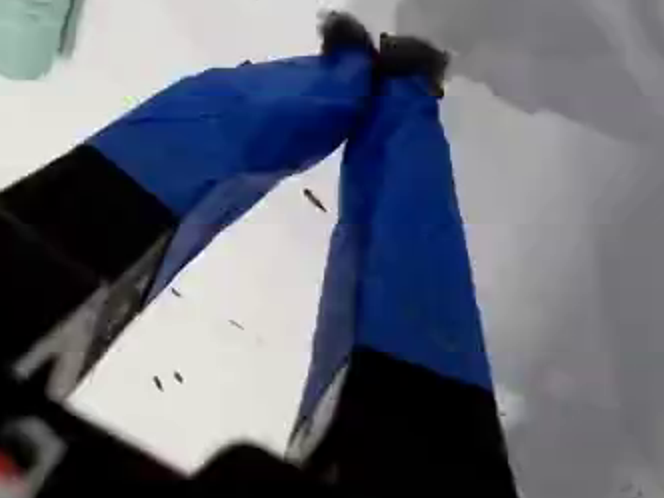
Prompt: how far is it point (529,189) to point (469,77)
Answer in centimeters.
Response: roughly 2.0 cm

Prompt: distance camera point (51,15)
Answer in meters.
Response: roughly 0.228 m

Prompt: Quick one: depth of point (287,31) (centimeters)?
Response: roughly 17.6 cm

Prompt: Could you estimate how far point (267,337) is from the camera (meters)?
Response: roughly 0.214 m

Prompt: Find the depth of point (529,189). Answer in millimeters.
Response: roughly 150 mm

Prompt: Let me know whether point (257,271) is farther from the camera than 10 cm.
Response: yes

